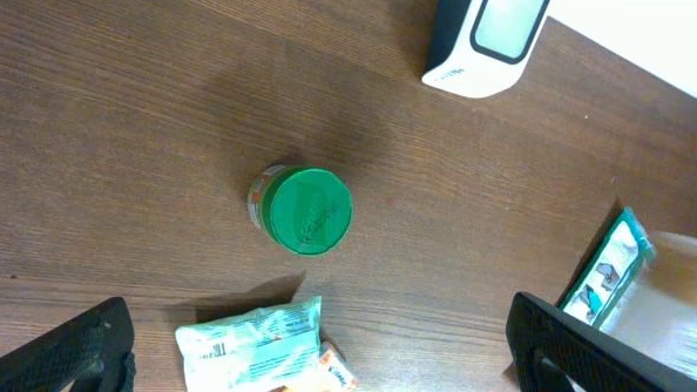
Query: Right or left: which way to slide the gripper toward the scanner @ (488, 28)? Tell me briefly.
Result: The scanner @ (488, 28) is positioned to the gripper's right.
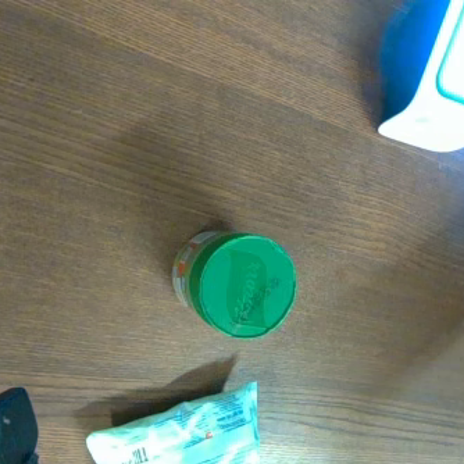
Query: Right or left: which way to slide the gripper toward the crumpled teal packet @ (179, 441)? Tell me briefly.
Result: The crumpled teal packet @ (179, 441) is positioned to the gripper's left.
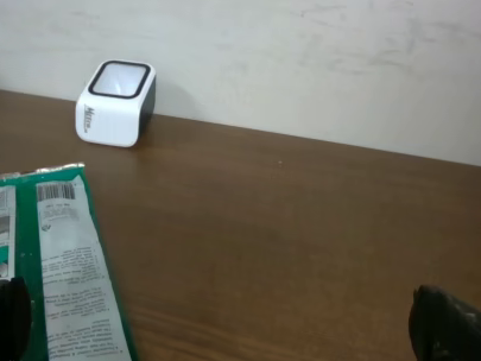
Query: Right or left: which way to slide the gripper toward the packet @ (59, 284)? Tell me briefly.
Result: The packet @ (59, 284) is positioned to the gripper's left.
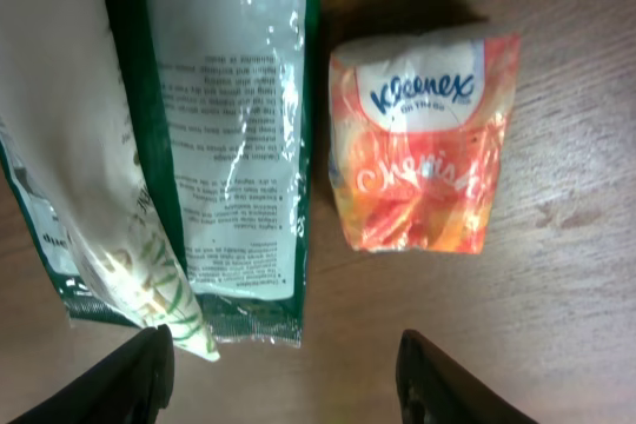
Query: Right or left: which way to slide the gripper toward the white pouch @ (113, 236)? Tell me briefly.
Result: The white pouch @ (113, 236) is positioned to the gripper's left.
